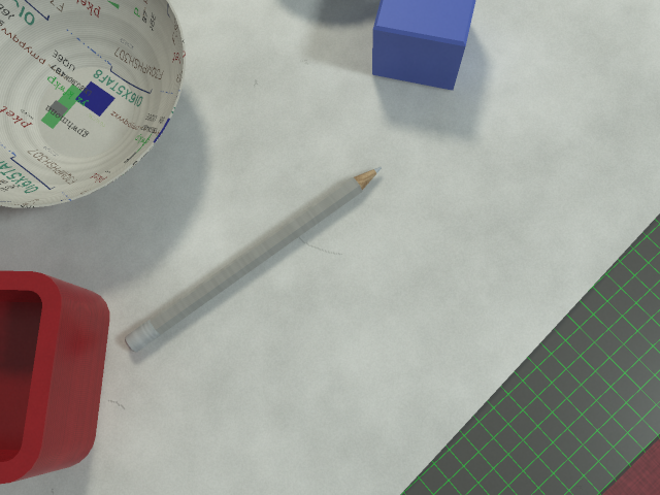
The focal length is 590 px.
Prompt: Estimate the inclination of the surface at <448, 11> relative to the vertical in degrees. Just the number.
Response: 90

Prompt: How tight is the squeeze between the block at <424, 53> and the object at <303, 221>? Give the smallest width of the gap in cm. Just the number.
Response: 5

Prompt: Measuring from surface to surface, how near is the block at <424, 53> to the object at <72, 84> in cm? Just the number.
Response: 8

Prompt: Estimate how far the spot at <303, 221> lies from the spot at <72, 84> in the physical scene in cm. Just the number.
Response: 15

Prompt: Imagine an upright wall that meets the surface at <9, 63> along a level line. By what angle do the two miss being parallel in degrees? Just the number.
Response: 48

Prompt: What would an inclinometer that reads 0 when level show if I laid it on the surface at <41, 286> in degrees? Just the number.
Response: 0

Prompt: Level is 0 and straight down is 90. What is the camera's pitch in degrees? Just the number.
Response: 76

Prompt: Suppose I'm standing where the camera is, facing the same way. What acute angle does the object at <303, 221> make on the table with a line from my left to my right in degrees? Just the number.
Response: 36

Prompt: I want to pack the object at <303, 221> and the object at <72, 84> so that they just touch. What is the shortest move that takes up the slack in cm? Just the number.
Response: 6

